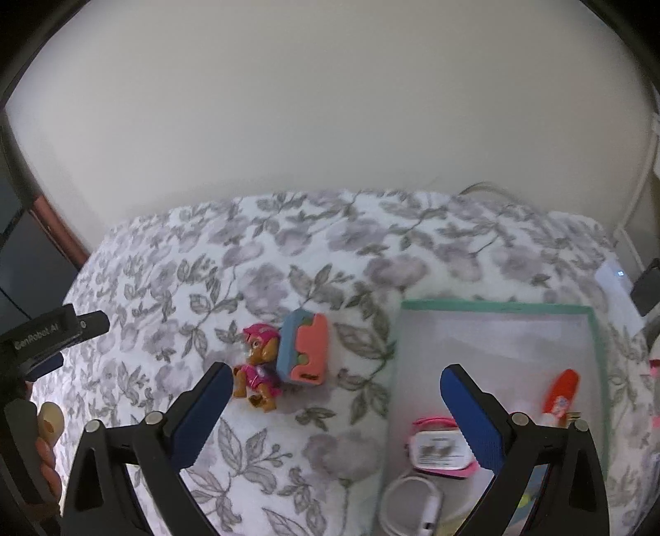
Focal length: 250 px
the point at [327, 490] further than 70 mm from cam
yes
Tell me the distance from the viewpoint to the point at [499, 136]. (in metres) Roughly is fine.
approximately 0.27 m
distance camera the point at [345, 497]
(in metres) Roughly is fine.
approximately 0.16 m
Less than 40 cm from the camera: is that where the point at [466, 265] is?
yes
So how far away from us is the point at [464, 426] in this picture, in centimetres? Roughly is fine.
approximately 8 cm
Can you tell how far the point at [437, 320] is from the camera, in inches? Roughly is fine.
approximately 9 in
